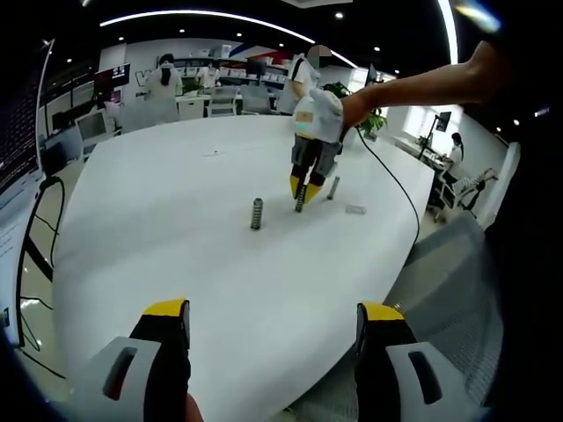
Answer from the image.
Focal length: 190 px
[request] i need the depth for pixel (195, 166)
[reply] 45.3 cm
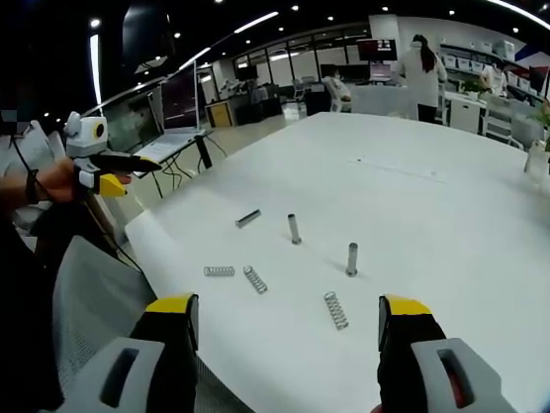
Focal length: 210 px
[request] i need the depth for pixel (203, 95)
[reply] 505.1 cm
